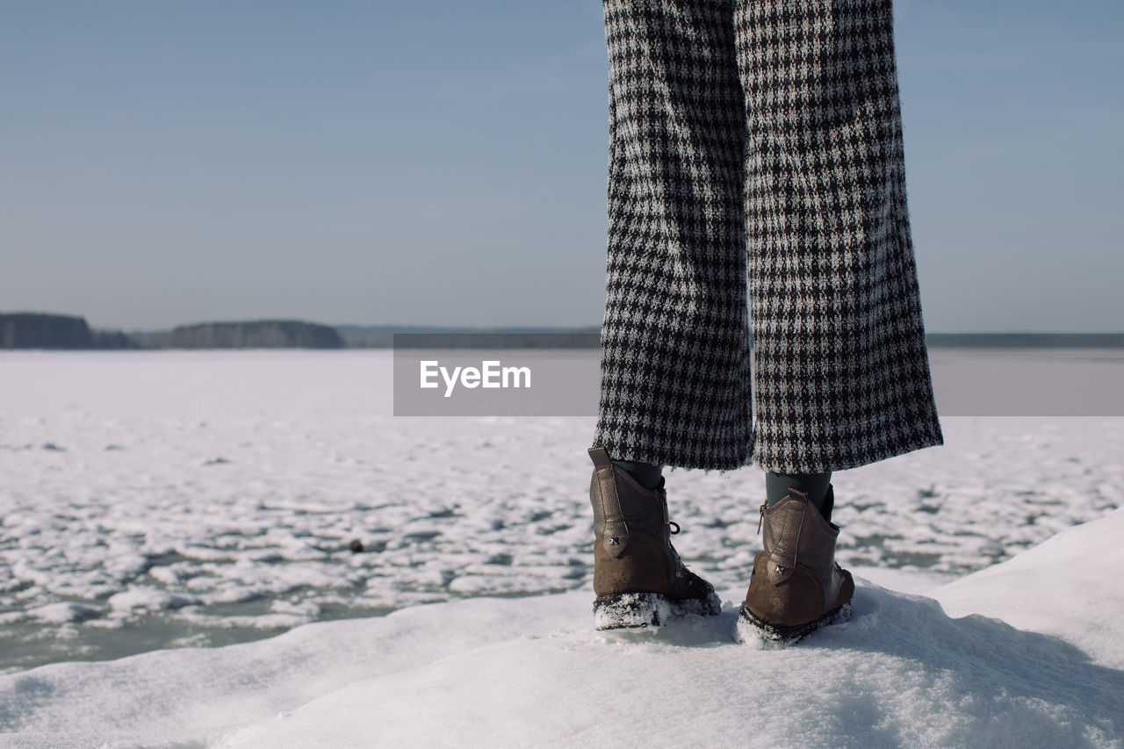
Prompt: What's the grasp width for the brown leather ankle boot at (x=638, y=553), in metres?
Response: About 0.095 m

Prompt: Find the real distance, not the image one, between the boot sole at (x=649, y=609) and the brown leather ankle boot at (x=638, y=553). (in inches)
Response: About 2.6 in

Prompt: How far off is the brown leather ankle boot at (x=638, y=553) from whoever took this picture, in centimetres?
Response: About 129.4 cm

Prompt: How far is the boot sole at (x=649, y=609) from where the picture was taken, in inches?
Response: About 51.7 in

